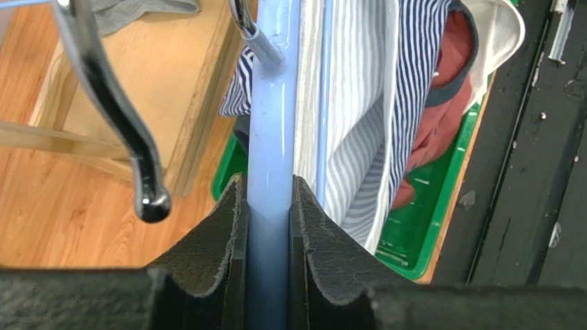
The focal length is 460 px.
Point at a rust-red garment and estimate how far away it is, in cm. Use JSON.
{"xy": [451, 89], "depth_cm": 43.9}
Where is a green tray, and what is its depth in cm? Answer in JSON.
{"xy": [411, 231], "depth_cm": 51.1}
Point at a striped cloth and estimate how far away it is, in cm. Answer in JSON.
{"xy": [389, 57], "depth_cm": 22.4}
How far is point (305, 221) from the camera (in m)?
0.102
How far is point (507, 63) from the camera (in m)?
0.533
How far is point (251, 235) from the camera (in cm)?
11.4
